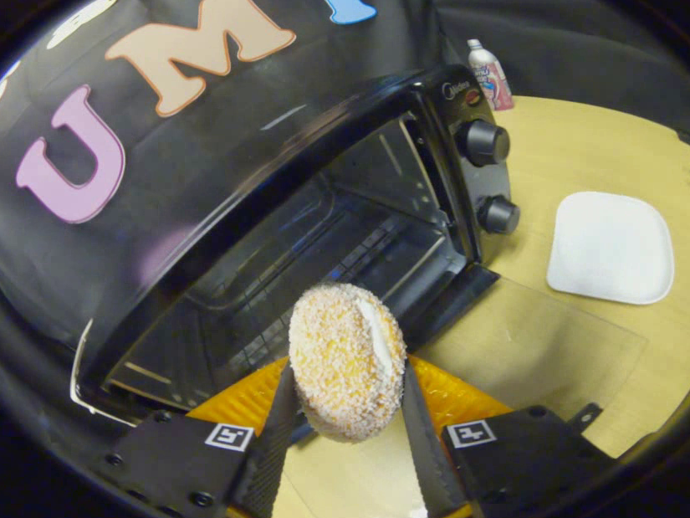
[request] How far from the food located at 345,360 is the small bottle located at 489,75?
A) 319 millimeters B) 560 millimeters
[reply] B) 560 millimeters
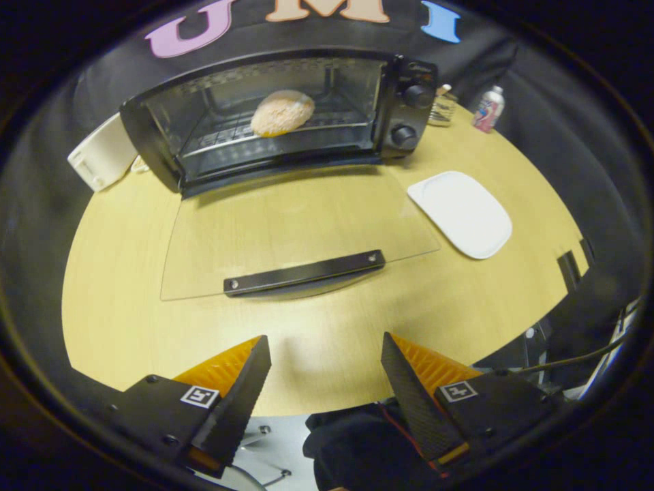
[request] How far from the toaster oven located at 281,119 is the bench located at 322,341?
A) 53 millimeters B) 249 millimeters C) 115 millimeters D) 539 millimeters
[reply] B) 249 millimeters
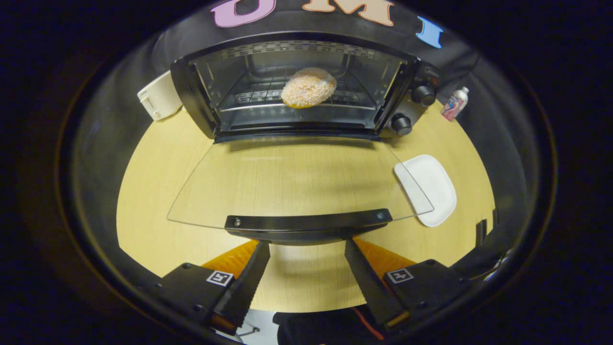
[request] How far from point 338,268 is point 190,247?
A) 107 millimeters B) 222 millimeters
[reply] B) 222 millimeters
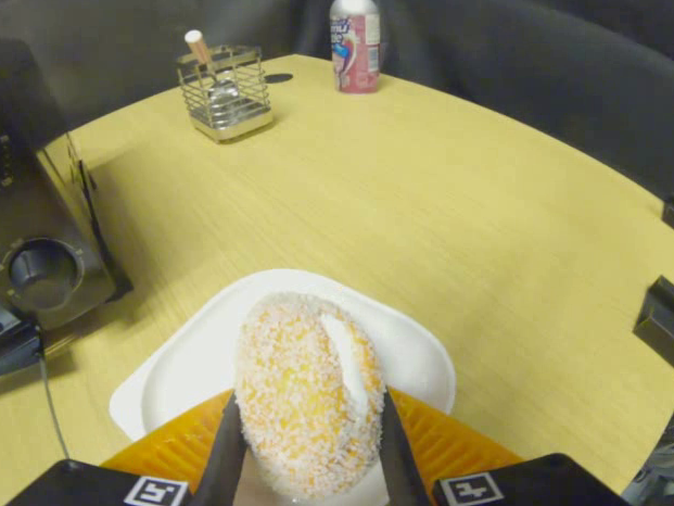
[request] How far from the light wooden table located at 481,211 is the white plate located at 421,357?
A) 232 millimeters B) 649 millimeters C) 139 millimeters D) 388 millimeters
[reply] C) 139 millimeters
